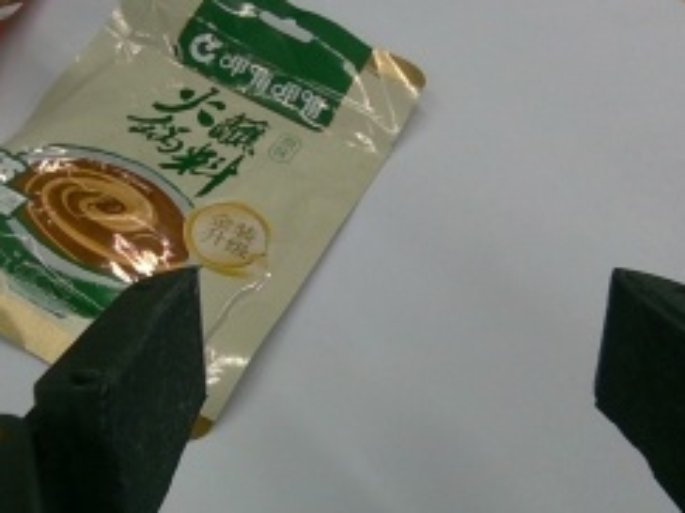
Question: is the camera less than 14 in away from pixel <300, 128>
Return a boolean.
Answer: True

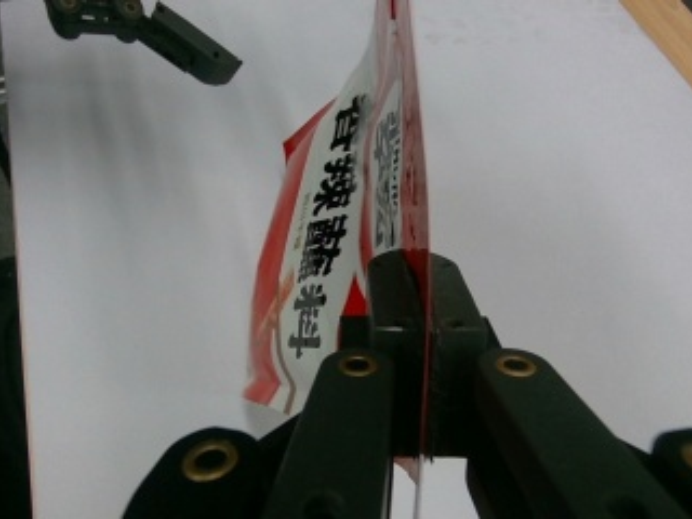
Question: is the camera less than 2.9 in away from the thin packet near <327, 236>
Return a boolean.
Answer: False

